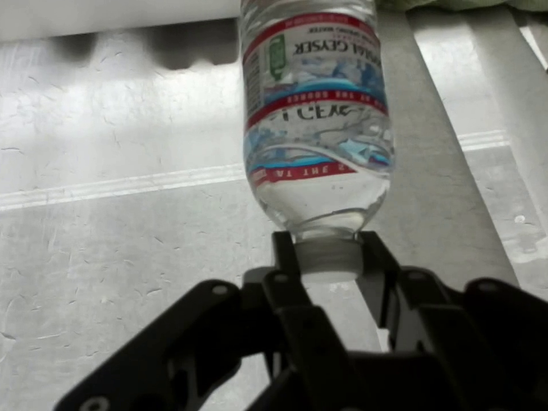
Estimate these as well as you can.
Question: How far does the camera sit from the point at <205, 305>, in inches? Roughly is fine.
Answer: 4 in.

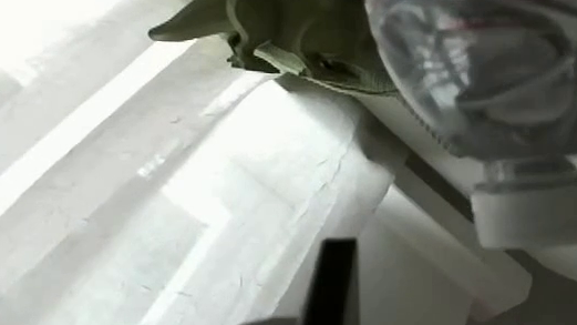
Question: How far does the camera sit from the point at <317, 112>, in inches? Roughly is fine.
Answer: 23 in.

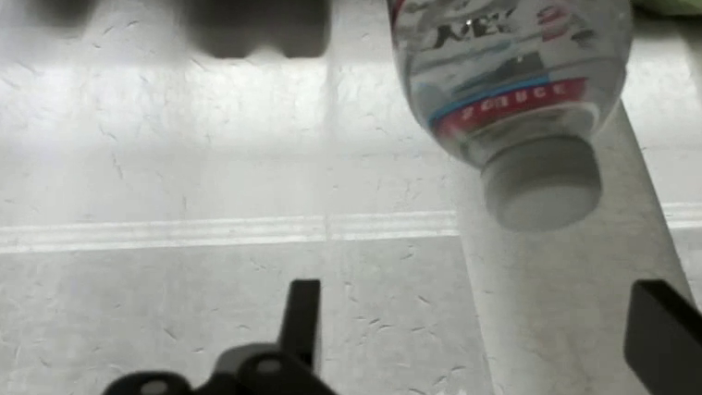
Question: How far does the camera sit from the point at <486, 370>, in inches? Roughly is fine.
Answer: 10 in.

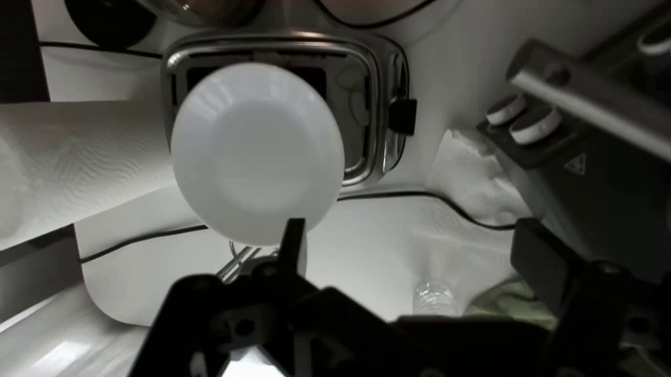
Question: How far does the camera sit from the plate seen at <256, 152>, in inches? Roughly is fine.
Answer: 15 in.

